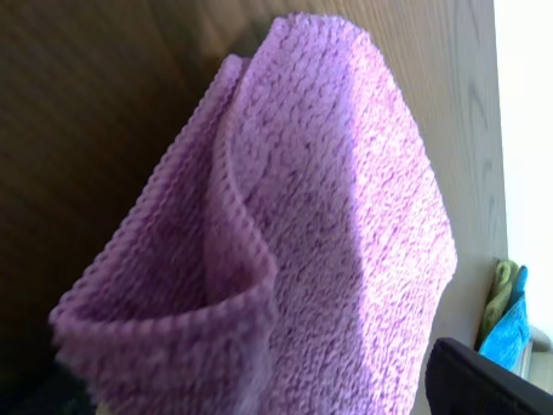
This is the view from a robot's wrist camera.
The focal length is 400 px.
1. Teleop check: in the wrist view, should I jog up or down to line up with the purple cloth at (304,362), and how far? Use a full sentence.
In tool coordinates, the vertical delta from the gripper's pointing axis to the purple cloth is 0.6 cm down.
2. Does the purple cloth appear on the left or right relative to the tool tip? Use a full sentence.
Relative to the gripper, the purple cloth is on the right.
